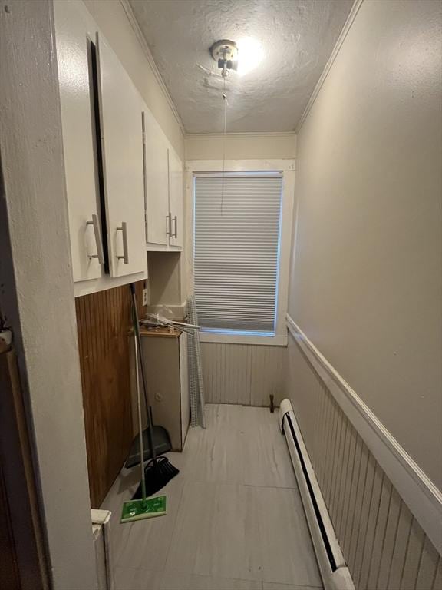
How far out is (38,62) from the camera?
356mm

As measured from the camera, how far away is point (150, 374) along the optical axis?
1817mm

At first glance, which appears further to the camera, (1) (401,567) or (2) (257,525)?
(2) (257,525)

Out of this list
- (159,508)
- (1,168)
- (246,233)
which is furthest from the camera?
(246,233)

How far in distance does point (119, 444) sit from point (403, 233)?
197cm

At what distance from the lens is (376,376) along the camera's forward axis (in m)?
0.82

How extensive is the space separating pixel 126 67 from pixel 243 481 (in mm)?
2400

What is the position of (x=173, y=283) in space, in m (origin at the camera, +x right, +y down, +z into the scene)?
(-0.40, -0.09, 2.06)

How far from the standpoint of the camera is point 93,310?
51.9 inches

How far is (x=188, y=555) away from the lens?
3.99ft

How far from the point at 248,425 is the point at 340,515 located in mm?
1144

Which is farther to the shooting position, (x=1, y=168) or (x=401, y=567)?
(x=401, y=567)

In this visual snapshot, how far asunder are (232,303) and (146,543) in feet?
5.63

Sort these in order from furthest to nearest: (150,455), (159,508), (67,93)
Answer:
(150,455) > (159,508) > (67,93)

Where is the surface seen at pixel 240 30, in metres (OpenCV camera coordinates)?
(0.09, -1.25, 1.14)

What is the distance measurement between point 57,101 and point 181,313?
177 cm

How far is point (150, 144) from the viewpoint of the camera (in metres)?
1.15

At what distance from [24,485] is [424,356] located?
87 centimetres

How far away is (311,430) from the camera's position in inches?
58.2

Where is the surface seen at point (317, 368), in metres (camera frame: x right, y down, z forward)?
(0.54, 0.41, 1.35)

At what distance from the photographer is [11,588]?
1.26ft

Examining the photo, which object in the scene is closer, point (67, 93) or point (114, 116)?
point (67, 93)

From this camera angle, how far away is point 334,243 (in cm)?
122
